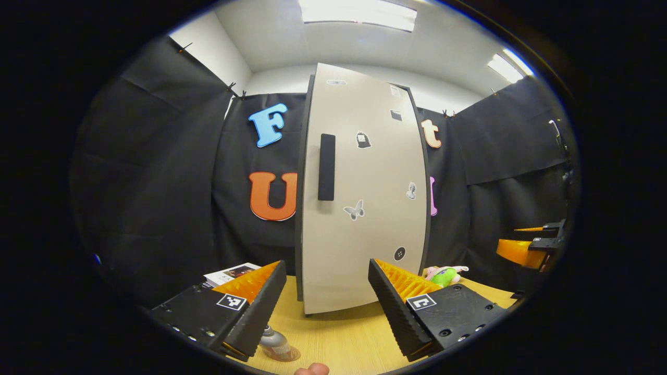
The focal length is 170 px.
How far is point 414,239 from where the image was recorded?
39.2cm

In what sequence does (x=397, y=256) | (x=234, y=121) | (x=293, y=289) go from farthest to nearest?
(x=234, y=121) → (x=293, y=289) → (x=397, y=256)

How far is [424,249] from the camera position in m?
0.407

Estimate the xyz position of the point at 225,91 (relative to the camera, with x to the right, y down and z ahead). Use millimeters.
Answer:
(-754, -779, 806)

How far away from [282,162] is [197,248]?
0.739m

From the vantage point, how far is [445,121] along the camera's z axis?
3.198ft

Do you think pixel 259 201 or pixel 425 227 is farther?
pixel 259 201

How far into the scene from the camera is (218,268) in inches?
27.40

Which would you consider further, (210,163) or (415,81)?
(415,81)

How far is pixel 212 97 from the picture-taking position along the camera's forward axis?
2.295 feet

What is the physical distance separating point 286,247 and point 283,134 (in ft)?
2.500

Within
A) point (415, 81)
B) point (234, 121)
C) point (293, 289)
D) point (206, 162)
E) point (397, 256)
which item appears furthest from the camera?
point (415, 81)

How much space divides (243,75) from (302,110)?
133.5cm

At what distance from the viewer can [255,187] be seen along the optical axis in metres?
0.857

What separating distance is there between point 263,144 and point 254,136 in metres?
0.106

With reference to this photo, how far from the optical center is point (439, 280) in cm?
44.9

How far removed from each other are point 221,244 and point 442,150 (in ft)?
5.180

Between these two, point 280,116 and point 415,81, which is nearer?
point 280,116

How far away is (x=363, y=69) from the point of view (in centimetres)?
142.5

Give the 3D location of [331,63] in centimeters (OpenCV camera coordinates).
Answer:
(-0.7, -172.4, 147.1)

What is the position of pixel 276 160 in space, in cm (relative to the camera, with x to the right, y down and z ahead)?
(-32.4, -18.8, 91.8)

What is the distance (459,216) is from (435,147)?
0.564 meters

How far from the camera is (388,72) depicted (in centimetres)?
139.3
